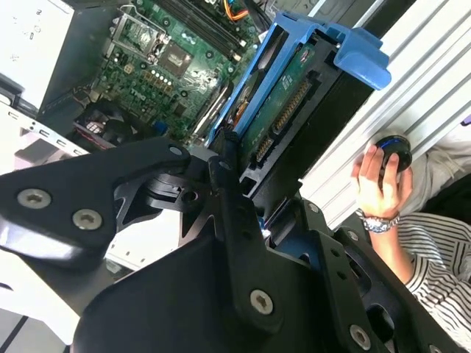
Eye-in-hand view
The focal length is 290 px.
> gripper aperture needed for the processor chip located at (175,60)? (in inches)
1.6 inches.
